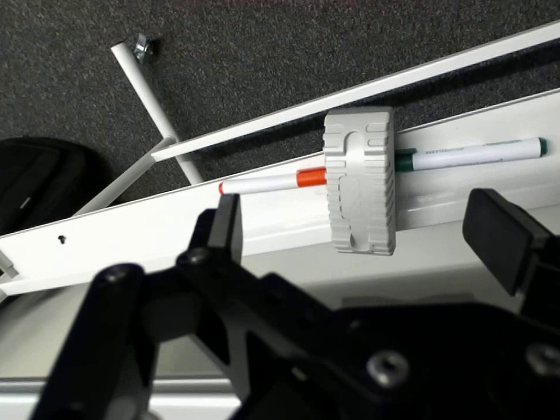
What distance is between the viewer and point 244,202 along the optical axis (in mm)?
461

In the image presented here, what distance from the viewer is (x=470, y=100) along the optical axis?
0.96 meters

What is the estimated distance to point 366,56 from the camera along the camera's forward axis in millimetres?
970

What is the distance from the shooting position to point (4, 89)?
1.34 m

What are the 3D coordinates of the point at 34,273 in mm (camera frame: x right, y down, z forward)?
(-398, 104, 670)

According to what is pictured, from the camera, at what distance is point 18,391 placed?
384 millimetres

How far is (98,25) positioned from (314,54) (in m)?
0.60

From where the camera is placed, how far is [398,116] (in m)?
1.03

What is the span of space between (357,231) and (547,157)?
17.7 centimetres

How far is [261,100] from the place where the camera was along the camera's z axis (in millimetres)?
1112

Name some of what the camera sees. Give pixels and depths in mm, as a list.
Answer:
- green-capped marker (478, 155): 345 mm
- tray (154, 228): 530 mm
- red-capped marker (258, 184): 438 mm

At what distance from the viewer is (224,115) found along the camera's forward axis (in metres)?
1.17

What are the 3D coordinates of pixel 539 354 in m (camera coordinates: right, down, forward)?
(0.050, 0.028, 0.075)

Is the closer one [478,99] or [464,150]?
[464,150]

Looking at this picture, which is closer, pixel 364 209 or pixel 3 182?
pixel 364 209

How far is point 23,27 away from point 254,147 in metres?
0.74

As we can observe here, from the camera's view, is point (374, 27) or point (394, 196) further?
point (374, 27)

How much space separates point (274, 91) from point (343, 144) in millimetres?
811
